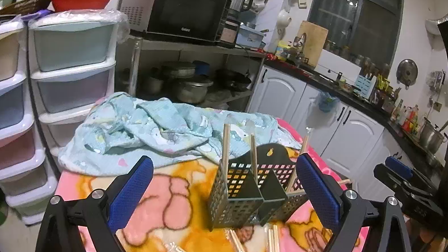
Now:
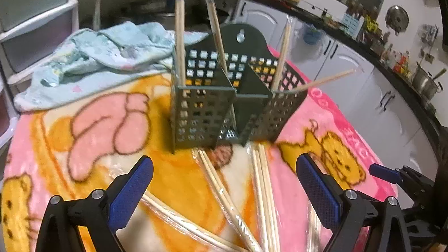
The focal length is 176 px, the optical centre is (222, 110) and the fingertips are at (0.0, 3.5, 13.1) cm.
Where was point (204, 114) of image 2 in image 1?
[239, 211]
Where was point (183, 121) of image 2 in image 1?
[223, 214]
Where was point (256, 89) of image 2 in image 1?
[276, 190]
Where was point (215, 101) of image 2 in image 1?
[249, 205]
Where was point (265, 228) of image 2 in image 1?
out of view
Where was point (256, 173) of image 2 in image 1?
[269, 246]
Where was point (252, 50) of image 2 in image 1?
[277, 160]
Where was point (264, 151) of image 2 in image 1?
[277, 229]
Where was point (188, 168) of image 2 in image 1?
[222, 242]
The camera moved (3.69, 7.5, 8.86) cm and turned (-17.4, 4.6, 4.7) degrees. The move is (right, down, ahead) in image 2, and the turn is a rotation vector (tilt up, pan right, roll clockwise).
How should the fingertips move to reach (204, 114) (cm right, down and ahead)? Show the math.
Same point in image 1: (239, 211)
Lens distortion: too large to triangulate
Depth by eye ~ 20.1 cm
Right of the camera = (x - centre x) * depth / focal length = (204 - 222) * 20.1 / 176 = -2.1 cm
Down from the camera = (y - centre y) * depth / focal length = (114 - 110) * 20.1 / 176 = 0.5 cm
From the fingertips = (right, down, depth) - fingertips = (-2.1, 0.5, 20.1) - (0.0, 3.5, 13.1) = (-2.1, -3.0, 7.0) cm
Between the fingers? no
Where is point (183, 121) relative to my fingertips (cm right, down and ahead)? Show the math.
Same point in image 1: (223, 214)
Lens distortion: too large to triangulate
Depth by eye ~ 20.0 cm
Right of the camera = (x - centre x) * depth / focal length = (183 - 222) * 20.0 / 176 = -4.4 cm
Down from the camera = (y - centre y) * depth / focal length = (121 - 110) * 20.0 / 176 = 1.2 cm
From the fingertips = (right, down, depth) - fingertips = (-4.4, 1.2, 20.0) - (0.0, 3.5, 13.1) = (-4.4, -2.3, 6.9) cm
Between the fingers? no
